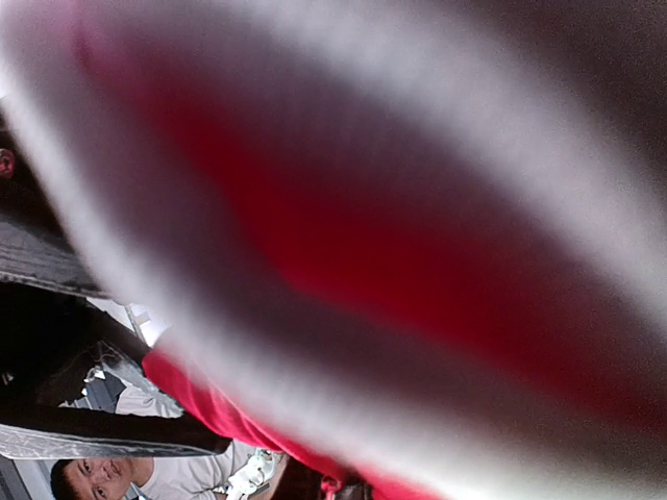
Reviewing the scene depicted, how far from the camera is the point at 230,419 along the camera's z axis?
7.4 cm

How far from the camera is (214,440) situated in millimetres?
80

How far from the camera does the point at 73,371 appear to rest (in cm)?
8.8

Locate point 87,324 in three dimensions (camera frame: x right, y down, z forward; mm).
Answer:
(-88, 27, 100)

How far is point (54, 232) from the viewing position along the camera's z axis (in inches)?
1.93

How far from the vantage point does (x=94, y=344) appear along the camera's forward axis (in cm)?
9.6

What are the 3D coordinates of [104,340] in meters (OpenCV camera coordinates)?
(-0.079, 0.031, 0.099)

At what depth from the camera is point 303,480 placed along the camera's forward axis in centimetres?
6.3

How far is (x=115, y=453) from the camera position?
0.079 meters

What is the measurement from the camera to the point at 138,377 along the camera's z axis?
0.318 feet

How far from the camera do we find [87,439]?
0.066m

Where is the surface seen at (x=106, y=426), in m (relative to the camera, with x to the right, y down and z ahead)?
(-0.060, 0.046, 0.070)
